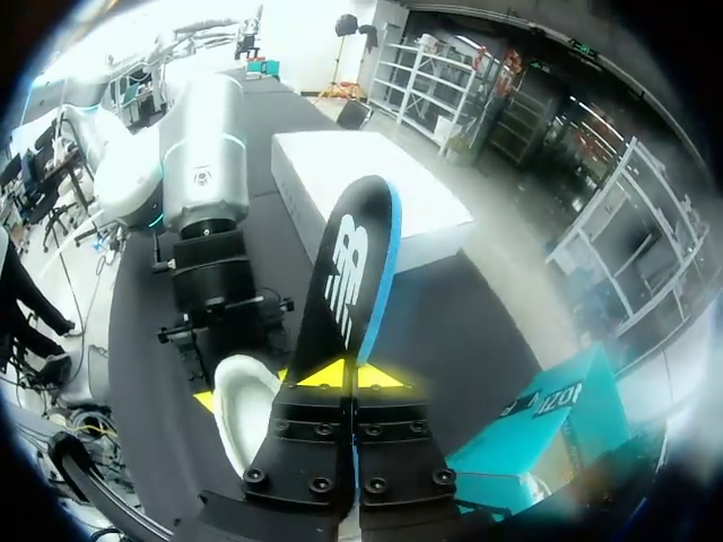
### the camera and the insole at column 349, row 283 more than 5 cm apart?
Yes

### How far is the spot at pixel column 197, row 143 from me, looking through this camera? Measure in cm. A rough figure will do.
~17 cm

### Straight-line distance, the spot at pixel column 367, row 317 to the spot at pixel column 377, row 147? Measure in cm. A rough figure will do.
~50 cm

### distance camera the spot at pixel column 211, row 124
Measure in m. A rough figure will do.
~0.17 m

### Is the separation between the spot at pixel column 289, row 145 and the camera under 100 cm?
Yes

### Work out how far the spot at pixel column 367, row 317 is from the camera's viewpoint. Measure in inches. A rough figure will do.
~4 in

